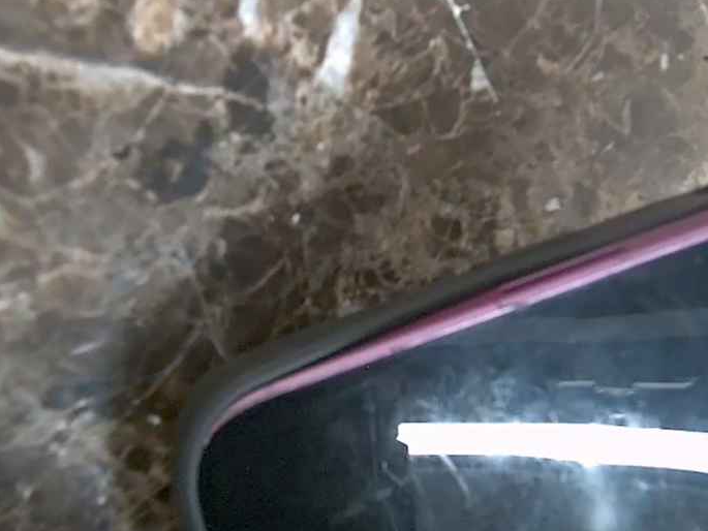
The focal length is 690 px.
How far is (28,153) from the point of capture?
0.083m

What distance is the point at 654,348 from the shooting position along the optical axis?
9.4cm

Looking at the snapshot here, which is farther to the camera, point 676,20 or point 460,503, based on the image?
point 676,20

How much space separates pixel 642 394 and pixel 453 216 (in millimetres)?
48

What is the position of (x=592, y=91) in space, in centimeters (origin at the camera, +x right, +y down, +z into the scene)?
(5.4, -3.6, 16.3)

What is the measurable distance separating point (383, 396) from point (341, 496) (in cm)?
1.3

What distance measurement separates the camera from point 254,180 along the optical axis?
104 mm

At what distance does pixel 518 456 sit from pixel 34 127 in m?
0.073

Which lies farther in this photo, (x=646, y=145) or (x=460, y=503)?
(x=646, y=145)

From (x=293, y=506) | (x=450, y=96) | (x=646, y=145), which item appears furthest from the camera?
(x=646, y=145)

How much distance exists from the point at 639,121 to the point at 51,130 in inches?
5.56

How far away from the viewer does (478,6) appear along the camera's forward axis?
13.8 centimetres

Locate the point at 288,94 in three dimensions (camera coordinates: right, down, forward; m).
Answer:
(-0.010, -0.024, 0.108)

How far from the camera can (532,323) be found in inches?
3.55

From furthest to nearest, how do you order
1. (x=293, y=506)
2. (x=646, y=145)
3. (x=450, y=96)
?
1. (x=646, y=145)
2. (x=450, y=96)
3. (x=293, y=506)

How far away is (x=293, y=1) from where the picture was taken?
0.360 feet

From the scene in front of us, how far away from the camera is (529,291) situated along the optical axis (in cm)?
9.0

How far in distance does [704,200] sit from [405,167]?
4.7 centimetres

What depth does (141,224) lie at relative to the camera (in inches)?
3.63

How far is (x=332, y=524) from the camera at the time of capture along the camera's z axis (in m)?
0.089

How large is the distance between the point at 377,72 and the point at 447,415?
5.8 cm

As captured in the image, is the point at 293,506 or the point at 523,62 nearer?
the point at 293,506

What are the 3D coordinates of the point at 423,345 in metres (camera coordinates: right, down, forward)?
(0.009, 0.010, 0.088)
